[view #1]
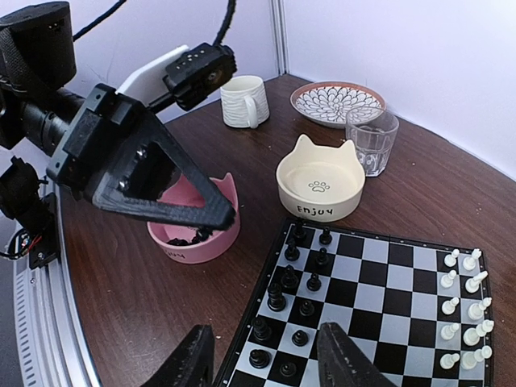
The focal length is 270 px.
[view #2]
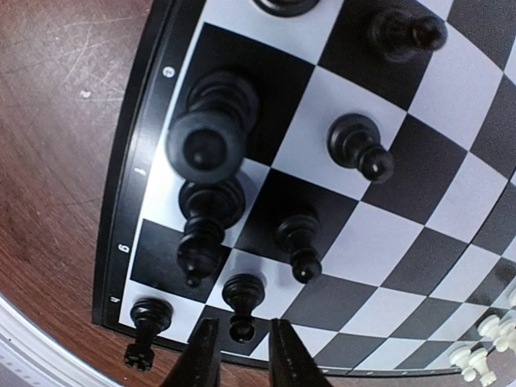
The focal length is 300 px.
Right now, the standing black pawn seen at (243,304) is 11mm from the gripper tips.
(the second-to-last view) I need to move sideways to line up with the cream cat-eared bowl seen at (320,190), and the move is 83mm to the right.
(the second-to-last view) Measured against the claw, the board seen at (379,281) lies right.
